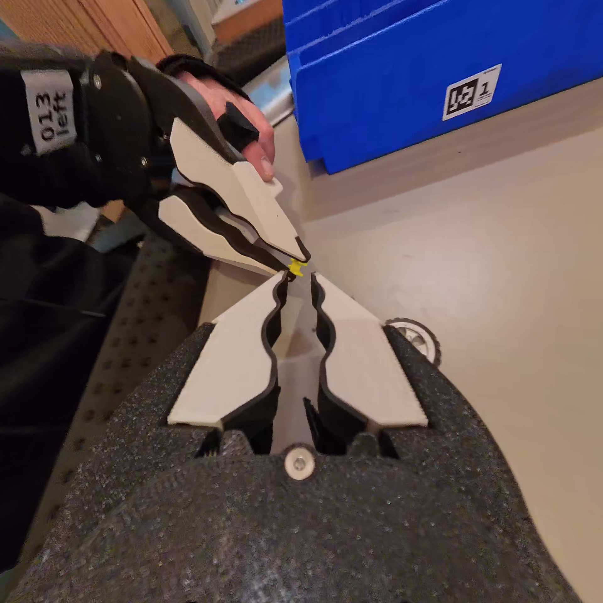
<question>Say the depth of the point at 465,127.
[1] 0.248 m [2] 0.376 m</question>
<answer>[1] 0.248 m</answer>
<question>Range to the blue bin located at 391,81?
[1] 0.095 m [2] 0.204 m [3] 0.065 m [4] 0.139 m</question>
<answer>[2] 0.204 m</answer>
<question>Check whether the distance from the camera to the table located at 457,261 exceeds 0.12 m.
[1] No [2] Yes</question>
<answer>[2] Yes</answer>
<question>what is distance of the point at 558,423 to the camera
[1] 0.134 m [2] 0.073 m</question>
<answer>[1] 0.134 m</answer>
